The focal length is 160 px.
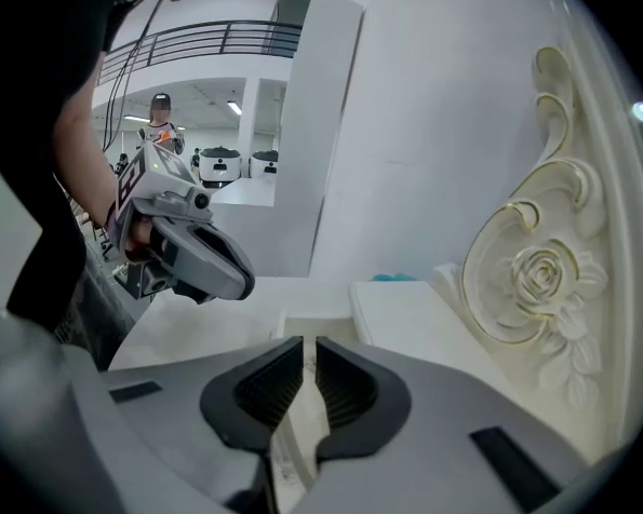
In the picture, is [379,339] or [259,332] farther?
[259,332]

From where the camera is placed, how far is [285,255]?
895 millimetres

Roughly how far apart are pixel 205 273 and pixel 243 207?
712 mm

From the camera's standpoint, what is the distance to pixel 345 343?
95 mm

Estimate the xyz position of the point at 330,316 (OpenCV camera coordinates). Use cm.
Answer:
(1.0, 6.5, 17.2)

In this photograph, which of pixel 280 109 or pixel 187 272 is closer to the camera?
pixel 187 272

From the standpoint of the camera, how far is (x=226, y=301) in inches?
9.04

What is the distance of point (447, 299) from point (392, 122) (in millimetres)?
407

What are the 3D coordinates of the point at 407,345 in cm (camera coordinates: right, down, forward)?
(7.6, 7.6, 12.5)

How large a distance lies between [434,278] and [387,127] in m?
0.38

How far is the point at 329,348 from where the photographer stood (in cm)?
8.9

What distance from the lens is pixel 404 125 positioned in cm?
28.3

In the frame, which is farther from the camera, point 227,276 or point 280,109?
point 280,109

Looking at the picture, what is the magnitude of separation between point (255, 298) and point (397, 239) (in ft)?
0.96

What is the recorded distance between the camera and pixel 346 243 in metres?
0.55

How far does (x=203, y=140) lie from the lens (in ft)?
9.54

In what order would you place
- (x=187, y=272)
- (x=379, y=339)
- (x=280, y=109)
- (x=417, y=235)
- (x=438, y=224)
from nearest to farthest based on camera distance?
(x=187, y=272)
(x=379, y=339)
(x=438, y=224)
(x=417, y=235)
(x=280, y=109)

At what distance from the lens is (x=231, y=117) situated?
9.129ft

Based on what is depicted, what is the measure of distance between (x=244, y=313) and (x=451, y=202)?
0.36 metres

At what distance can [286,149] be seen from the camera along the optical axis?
0.62 m

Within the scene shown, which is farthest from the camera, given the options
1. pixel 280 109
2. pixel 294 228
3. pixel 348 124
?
pixel 280 109

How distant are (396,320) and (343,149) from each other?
0.66 metres

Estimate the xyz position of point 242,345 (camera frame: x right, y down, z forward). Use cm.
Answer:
(-9.8, 11.2, 17.9)
